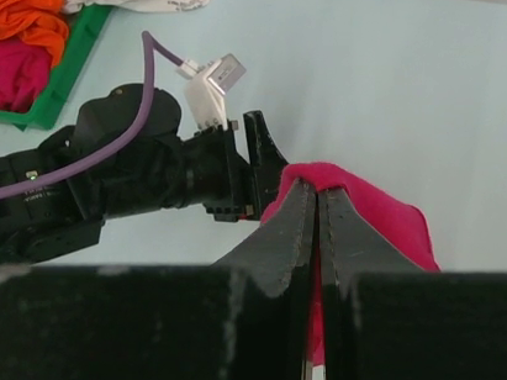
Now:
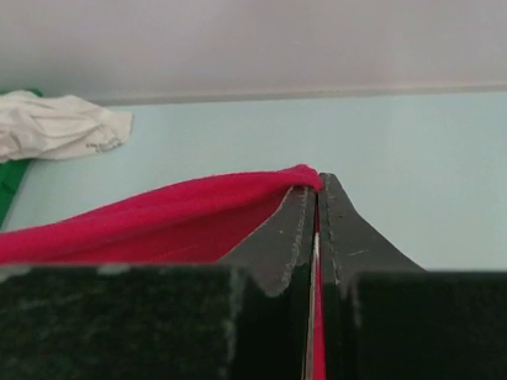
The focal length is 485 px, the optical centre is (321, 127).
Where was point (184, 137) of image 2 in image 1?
[266, 10]
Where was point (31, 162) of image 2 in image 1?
[113, 9]
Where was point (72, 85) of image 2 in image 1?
out of view
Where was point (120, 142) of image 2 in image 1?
[201, 4]
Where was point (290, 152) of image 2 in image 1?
[373, 45]
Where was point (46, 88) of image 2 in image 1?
out of view
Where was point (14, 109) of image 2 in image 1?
out of view
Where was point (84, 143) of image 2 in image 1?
out of view
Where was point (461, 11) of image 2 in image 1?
out of view
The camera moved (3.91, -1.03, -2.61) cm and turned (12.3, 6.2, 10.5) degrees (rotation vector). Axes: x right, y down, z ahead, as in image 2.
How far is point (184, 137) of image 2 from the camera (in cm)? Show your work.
In image 1: (266, 10)
Lens distortion: small
Corrected for the turn = (266, 10) rotated by (-12.3, -6.2, -10.5) degrees = (203, 131)
Shift in x = 203 - 184 = 19 px
Pixels from centre = 203 - 321 = -118 px
Depth = (focal length * move right - pixels from centre * move ahead) / shift = (485 * 3.91 - (-118) * (-2.61)) / 19 = (1896.35 - 307.98) / 19 = 1588.37 / 19 = 83.6 cm
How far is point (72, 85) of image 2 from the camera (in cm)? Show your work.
In image 1: out of view, so can't triangulate
Depth ≈ 88.9 cm
